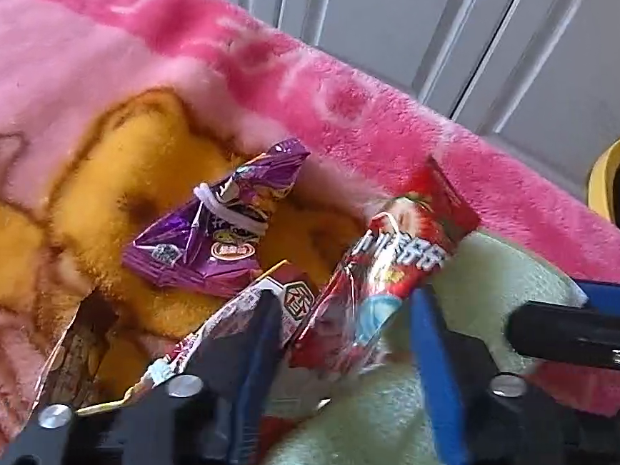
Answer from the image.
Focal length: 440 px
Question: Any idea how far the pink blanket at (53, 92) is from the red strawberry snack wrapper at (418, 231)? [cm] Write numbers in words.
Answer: Nineteen centimetres.

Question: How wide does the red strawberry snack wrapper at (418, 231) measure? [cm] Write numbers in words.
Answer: Two centimetres.

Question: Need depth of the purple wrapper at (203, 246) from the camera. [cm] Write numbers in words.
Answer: Fifteen centimetres.

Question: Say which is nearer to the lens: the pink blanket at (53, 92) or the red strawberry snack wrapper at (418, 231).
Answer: The red strawberry snack wrapper.

